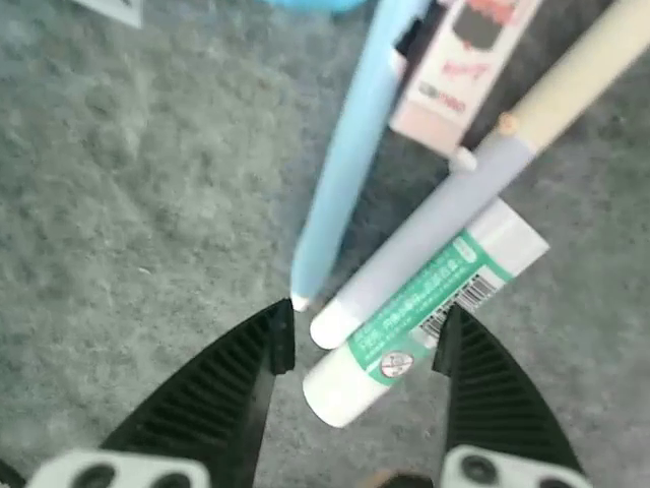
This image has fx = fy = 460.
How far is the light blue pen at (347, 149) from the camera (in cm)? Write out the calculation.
Actual size ≈ 1.1 cm
Endpoints: (330, 143), (371, 158)
Size in the image = √((371 - 330)² + (158 - 143)²) = 44 px
Depth = focal length · actual size / size in the image = 460 · 1.1 / 44 = 11.5 cm
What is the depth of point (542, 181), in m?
0.125
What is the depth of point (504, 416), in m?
0.088
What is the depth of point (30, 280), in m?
0.141
